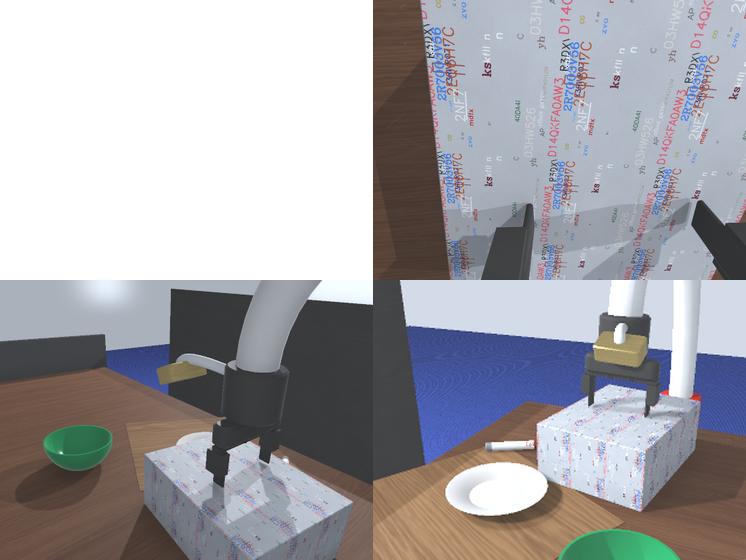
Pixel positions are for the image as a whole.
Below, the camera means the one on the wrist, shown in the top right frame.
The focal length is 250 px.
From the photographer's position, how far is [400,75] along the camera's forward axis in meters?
0.193

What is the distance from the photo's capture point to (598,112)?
0.116 metres

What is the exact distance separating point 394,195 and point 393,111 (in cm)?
8.6

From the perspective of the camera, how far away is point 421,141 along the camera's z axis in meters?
0.216

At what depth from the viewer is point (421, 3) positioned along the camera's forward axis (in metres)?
0.096

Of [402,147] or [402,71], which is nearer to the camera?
[402,71]

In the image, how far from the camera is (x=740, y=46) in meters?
0.106

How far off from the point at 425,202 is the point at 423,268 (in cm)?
9.3

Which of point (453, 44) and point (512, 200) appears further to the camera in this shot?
point (512, 200)

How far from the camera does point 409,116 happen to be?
0.206 meters

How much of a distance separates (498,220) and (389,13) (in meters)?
0.166

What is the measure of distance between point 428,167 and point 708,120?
0.734 ft

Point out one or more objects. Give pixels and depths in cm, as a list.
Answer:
- box [590, 130]: 11.9 cm

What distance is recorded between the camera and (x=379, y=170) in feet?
0.739

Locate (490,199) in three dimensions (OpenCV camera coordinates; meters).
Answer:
(-0.037, 0.032, 0.133)

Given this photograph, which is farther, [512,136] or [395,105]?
[395,105]

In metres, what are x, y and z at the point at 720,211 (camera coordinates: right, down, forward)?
(0.093, 0.041, 0.142)

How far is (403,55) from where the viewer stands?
0.188 metres
